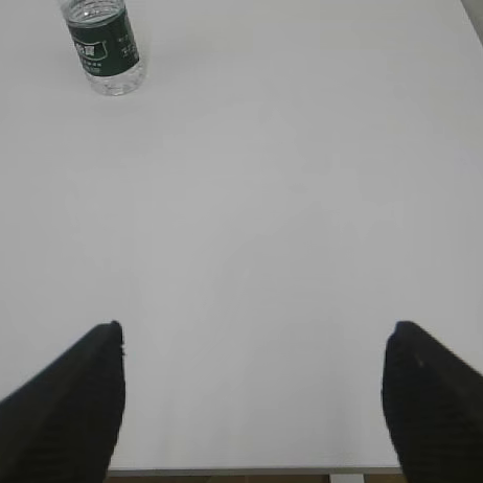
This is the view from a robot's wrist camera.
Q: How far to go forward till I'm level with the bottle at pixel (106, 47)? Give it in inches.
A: 16.9 inches.
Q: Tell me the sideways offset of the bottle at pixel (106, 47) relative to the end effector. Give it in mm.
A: 130 millimetres to the left.
